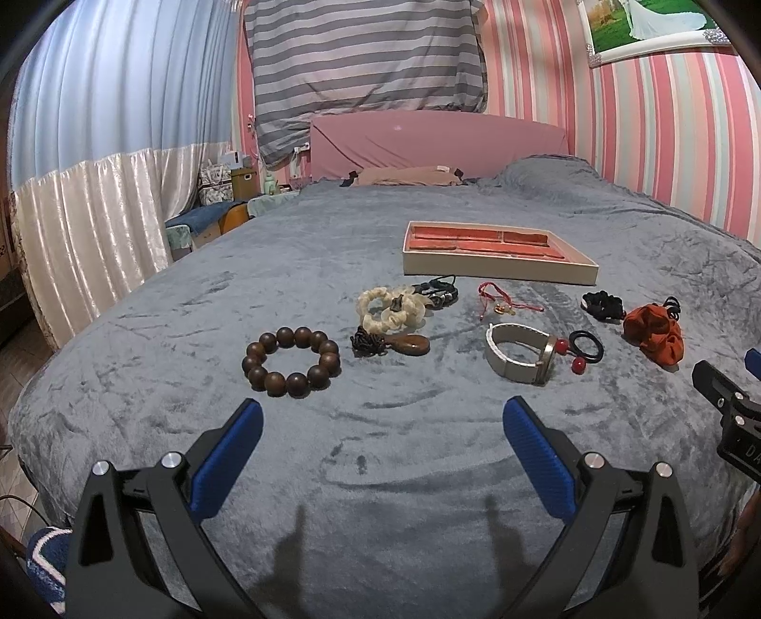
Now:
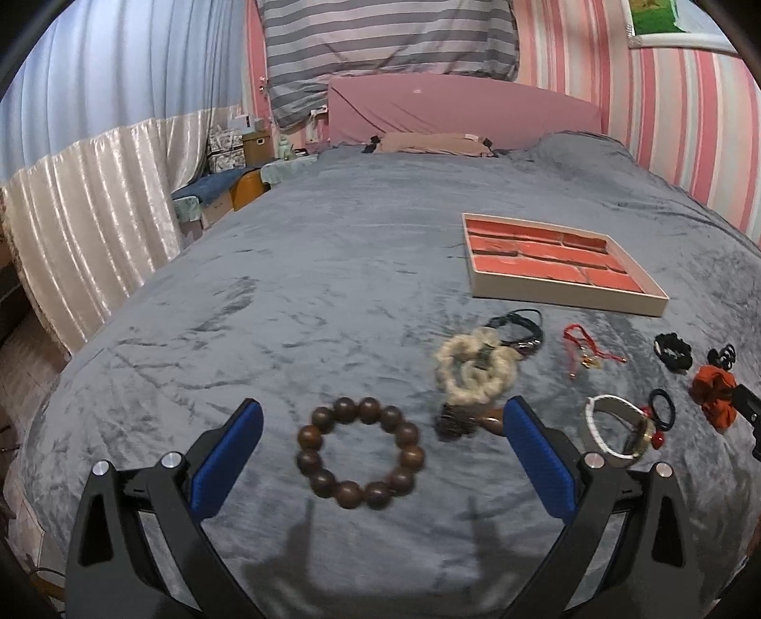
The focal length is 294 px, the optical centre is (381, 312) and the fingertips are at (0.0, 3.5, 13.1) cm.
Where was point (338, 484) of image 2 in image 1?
[268, 373]
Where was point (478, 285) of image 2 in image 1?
[406, 263]
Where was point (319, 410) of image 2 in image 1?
[265, 334]
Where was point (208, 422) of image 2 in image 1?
[184, 352]
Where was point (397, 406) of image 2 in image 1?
[324, 332]
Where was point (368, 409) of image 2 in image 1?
[302, 334]
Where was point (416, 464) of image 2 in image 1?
[331, 366]
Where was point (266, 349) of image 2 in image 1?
[236, 310]
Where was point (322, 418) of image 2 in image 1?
[267, 339]
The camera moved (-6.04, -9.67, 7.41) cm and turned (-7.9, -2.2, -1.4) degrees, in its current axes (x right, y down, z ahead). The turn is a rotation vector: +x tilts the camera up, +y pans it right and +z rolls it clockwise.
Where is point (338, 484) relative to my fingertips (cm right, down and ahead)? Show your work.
Same point in image 1: (268, 373)
Lens distortion: too large to triangulate
Depth ≈ 17.1 cm
Right of the camera ≈ -2.9 cm
Down from the camera ≈ 11.5 cm
Offset = (right, down, depth) - fingertips = (-2.9, 11.5, 17.1) - (0.0, 3.5, 13.1) = (-2.9, 8.0, 4.0) cm
Between the fingers? no
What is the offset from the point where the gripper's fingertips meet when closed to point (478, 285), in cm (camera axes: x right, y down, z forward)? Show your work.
Same point in image 1: (406, 263)
Lens distortion: small
Without the rotation = (406, 263) rotated by (7.9, 2.2, 1.4) degrees = (420, 221)
Parallax in y = 221 - 285 = -64 px
Pixels from centre = 221 - 312 = -91 px
Depth = (focal length · move down - pixels from centre · move ahead) / parallax = (294 · (-9.67) - (-91) · 7.41) / (-64) = (-2842.98 - (-674.31)) / (-64) = -2168.67 / (-64) = 33.9 cm
Right of the camera ≈ 11.7 cm
Down from the camera ≈ -3.2 cm
Offset = (right, down, depth) - fingertips = (11.7, -3.2, 33.9) - (0.0, 3.5, 13.1) = (11.7, -6.7, 20.8) cm
Between the fingers? no
